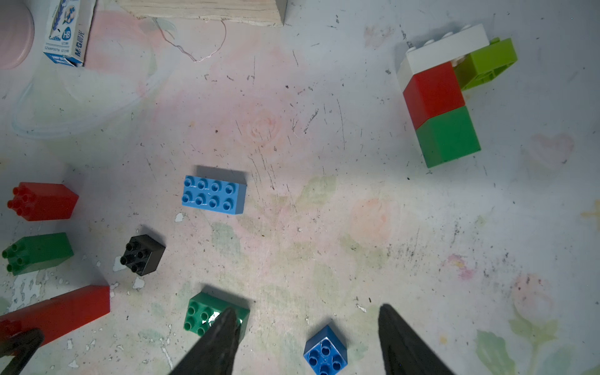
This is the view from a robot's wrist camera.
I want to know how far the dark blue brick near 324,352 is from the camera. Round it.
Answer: Depth: 21 cm.
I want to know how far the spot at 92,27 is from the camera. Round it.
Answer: Depth: 29 cm.
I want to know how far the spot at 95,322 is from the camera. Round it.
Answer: Depth: 27 cm.
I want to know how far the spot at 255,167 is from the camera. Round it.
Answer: Depth: 24 cm.
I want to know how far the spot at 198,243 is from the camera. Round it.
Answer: Depth: 25 cm.
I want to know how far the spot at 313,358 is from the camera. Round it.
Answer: Depth: 21 cm.
